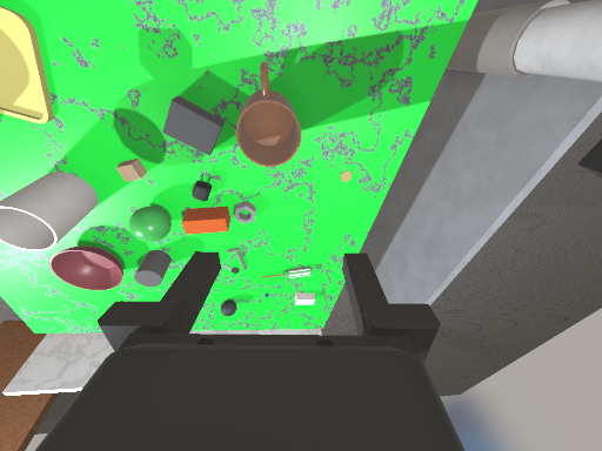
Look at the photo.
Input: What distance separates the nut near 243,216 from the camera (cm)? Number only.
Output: 47.4
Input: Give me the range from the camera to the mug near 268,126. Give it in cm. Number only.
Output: 37.8
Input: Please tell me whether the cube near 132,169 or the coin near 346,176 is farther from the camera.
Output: coin
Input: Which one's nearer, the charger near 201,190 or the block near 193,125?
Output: block
